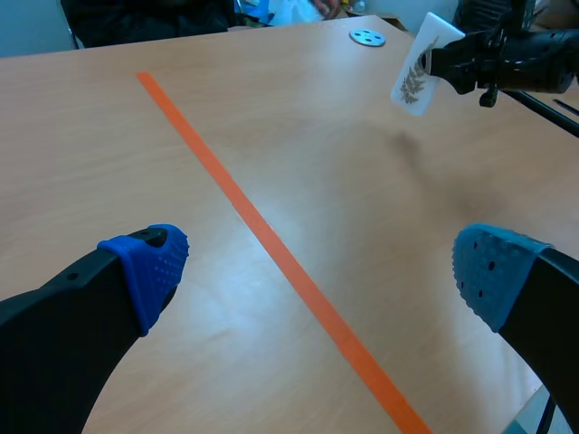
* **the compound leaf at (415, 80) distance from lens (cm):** 45.0
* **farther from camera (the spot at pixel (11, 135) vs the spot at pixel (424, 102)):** spot at pixel (424, 102)
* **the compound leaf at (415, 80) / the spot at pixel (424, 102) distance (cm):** 3.0
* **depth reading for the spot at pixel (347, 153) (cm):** 45.1
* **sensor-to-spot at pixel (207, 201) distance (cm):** 36.7
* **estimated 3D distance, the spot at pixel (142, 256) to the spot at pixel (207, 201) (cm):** 28.3
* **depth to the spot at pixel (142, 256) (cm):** 9.1
